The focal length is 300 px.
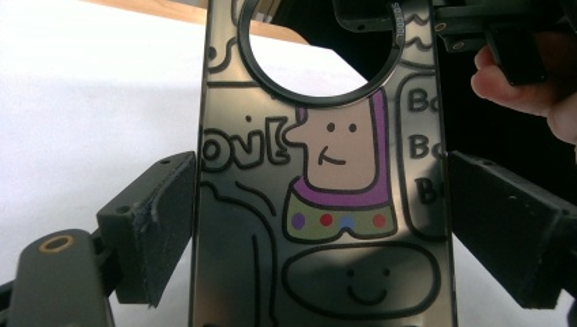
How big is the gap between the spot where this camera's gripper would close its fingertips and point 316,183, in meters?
0.028

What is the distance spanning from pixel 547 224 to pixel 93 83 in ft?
0.760

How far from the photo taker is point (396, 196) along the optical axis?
8.3 centimetres

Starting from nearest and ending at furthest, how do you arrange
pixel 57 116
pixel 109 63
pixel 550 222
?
1. pixel 550 222
2. pixel 57 116
3. pixel 109 63

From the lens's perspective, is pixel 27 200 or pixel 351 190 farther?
pixel 27 200

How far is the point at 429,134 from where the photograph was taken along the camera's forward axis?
8.8cm

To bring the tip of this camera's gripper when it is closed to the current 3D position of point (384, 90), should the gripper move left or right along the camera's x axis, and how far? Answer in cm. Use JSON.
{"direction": "right", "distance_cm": 2.0}

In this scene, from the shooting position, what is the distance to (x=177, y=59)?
259mm

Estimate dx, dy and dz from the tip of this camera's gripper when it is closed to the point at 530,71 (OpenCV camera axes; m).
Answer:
(0.091, -0.040, 0.011)

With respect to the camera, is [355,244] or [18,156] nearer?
[355,244]

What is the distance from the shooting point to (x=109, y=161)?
15.7 centimetres

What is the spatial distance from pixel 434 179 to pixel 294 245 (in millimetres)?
44

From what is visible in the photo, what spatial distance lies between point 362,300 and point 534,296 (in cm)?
3.9

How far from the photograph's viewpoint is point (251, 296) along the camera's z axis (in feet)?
0.246

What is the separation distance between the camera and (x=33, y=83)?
0.554 feet

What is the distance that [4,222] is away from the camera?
116 mm

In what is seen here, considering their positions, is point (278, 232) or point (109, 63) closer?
point (278, 232)

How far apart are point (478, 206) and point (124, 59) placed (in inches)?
9.68

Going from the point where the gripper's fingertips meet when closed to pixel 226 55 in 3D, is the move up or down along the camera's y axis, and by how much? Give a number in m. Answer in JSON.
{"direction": "up", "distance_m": 0.037}

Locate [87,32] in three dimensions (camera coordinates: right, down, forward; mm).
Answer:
(-156, -102, 227)

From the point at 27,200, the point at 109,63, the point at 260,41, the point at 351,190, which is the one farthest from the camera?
the point at 260,41

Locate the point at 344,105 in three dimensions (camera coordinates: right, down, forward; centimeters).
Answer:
(1.7, -1.8, 9.0)

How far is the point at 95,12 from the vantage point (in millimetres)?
251

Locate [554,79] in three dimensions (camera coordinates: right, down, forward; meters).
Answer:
(0.117, -0.037, 0.129)

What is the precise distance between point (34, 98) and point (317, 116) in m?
0.168

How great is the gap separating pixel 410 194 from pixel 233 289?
0.054 metres

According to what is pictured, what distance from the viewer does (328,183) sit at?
84mm
